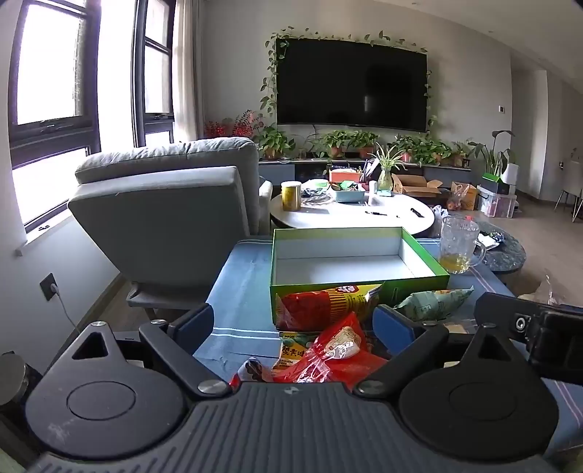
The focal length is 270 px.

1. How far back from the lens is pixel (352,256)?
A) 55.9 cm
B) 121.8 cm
A)
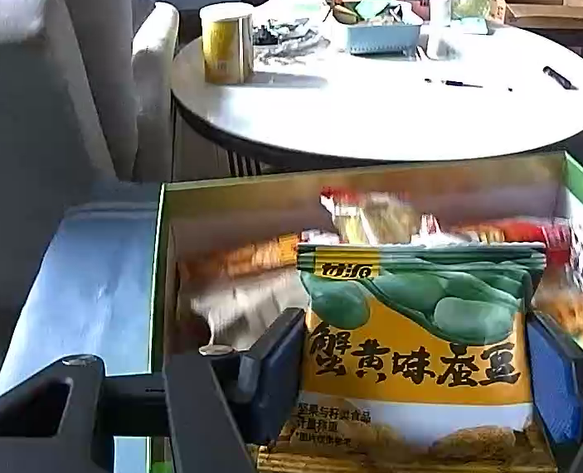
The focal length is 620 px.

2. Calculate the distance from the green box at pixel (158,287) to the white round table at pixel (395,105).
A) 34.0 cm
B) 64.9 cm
B)
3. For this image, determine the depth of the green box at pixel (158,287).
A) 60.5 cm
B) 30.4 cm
B)
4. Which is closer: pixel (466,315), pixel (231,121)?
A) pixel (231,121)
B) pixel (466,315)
B)
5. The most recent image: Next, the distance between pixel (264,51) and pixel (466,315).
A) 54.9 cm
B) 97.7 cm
B)
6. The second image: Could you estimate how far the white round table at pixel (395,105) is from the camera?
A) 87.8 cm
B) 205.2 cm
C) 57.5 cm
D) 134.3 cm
A)
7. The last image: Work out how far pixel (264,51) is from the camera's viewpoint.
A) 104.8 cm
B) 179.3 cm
A)
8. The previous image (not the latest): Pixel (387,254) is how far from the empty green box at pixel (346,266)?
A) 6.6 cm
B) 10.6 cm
B)
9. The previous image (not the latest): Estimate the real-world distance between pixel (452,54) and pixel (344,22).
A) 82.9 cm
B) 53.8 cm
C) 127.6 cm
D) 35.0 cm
C)
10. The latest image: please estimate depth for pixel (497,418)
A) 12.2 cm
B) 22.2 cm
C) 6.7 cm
A)
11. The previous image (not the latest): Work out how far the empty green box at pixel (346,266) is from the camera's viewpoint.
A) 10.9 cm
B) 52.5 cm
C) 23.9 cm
B)
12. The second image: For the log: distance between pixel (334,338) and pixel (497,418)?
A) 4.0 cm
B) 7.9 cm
A)
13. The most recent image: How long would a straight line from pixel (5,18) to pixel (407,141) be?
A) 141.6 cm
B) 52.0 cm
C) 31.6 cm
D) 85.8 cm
B)
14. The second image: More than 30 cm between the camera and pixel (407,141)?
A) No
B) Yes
B)
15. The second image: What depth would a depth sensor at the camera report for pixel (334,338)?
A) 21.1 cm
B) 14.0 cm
B)
